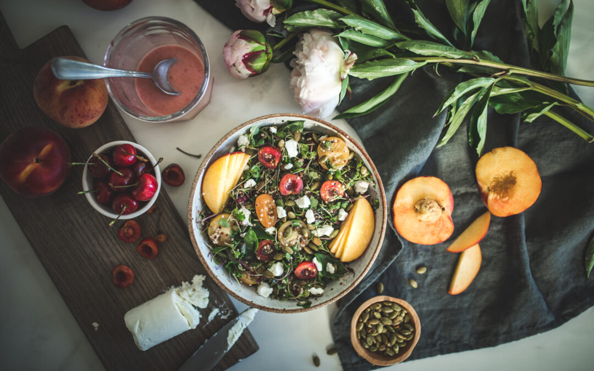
Does the small wooden bowl at [377, 355] measure less than 7.2 inches from side to side? Reply YES or NO.
YES
Give me the width of the red blushed peach at [70, 98], please. [inches] No need to be exact.
3 inches
Tell me the distance between the camera and the white soft cheese block at [168, 314]. [inches] No need to be exact.
18 inches
Width across the white soft cheese block at [168, 314], please. [inches] No need to be exact.
2 inches
Guess the length of the white soft cheese block at [168, 314]. [inches] No need to be exact.
4 inches
I'm about to grab the white ceramic bowl of cherries at [121, 180]. How wide is it? [inches] No need to be exact.
3 inches
Can you tell me which is farther away, the metal spoon at [103, 72] or the small wooden bowl at [377, 355]?
The small wooden bowl
